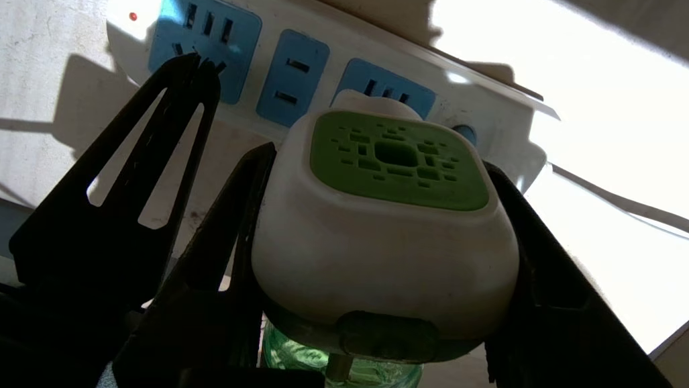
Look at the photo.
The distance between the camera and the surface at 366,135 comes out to 9.4 centimeters.
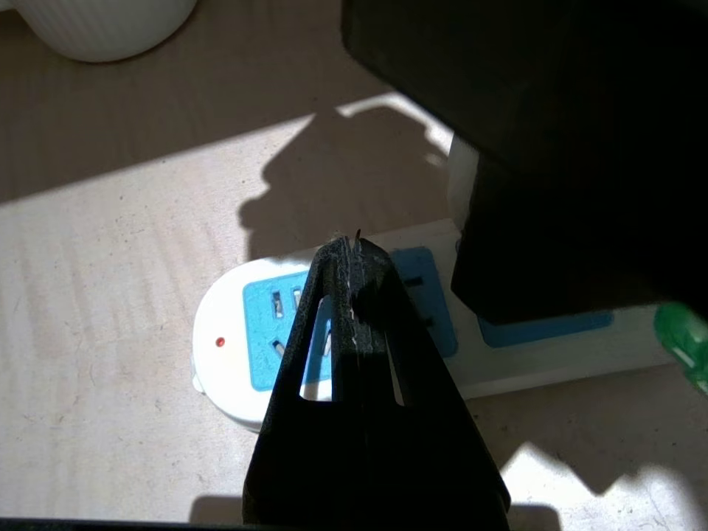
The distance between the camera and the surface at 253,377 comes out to 14.1 centimeters.
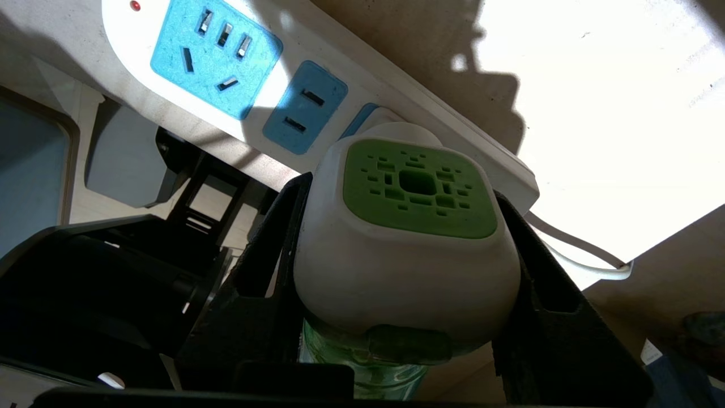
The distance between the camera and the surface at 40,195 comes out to 101.4 centimeters.
